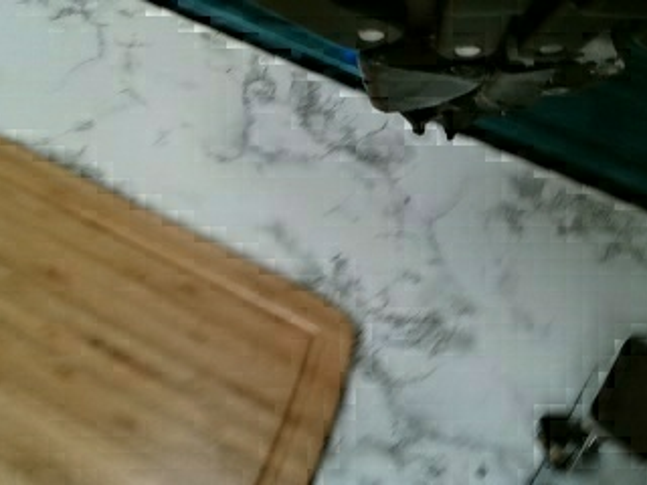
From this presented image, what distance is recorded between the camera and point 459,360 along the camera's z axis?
38.2cm

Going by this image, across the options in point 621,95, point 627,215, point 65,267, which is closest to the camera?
point 65,267

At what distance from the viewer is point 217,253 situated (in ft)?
1.267

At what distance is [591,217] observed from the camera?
0.422m

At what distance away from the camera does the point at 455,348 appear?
38.5cm

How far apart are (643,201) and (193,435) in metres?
0.333

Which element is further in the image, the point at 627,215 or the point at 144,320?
the point at 627,215

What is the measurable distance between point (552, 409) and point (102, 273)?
0.925ft

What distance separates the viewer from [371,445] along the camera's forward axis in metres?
0.361

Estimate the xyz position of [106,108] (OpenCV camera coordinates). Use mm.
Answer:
(-156, -96, 448)

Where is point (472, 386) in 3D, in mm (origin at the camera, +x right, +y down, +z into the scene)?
(89, 87, 376)

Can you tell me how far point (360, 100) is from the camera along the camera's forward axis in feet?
1.492

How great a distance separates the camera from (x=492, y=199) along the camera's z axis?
0.425 meters

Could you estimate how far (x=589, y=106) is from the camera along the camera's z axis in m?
0.455

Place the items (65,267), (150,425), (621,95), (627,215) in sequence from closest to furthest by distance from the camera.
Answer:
1. (150,425)
2. (65,267)
3. (627,215)
4. (621,95)

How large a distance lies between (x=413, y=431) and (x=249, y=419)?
3.76 inches

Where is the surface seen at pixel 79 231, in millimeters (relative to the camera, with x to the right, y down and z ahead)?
(-152, -7, 391)

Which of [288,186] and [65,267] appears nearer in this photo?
[65,267]

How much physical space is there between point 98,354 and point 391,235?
195 mm

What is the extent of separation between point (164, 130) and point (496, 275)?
0.248 metres

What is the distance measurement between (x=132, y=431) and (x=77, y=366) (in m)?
0.050

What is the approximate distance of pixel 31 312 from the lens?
14.54 inches

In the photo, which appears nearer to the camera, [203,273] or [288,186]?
[203,273]
